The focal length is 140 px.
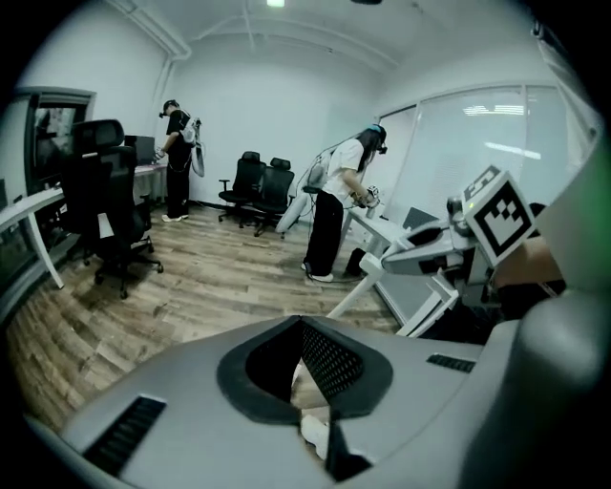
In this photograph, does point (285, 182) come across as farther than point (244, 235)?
Yes

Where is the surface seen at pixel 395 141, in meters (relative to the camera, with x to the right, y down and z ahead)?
(1.290, -1.457, 1.567)

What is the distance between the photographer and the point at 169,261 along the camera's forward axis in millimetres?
1088

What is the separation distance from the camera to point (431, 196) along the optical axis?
42.74 inches

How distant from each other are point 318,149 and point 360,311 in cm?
250.9

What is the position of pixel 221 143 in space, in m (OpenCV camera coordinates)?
(-1.389, -1.739, 1.972)

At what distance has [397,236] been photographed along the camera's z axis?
96.3cm

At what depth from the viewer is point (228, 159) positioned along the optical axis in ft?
6.97

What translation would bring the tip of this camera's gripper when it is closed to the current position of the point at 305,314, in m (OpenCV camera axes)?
(0.011, 0.506, 0.992)

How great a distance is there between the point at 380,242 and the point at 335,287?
2.914ft

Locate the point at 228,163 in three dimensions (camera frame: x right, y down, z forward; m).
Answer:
(-1.306, -1.430, 2.165)

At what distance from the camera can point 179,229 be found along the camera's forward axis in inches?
61.87

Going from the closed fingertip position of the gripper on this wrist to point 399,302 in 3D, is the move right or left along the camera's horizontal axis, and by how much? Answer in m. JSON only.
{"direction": "right", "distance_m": 1.060}

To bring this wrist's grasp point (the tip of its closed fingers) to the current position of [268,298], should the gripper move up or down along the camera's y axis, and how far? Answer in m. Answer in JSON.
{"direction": "down", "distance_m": 0.385}

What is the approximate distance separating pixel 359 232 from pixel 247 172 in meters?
2.45

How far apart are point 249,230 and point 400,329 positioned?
6.928ft

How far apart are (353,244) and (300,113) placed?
8.435 ft

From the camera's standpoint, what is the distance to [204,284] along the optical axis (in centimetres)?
103.9

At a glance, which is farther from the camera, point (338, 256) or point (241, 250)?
point (338, 256)

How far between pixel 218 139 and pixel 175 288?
242.6 centimetres

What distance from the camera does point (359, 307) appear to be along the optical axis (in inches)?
53.19

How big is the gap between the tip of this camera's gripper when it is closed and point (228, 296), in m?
1.15

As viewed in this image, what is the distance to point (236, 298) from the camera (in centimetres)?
103.4

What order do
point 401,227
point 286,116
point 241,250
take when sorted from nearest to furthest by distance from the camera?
point 401,227 < point 241,250 < point 286,116

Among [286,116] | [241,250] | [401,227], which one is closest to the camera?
[401,227]

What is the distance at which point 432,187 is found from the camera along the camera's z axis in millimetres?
1063
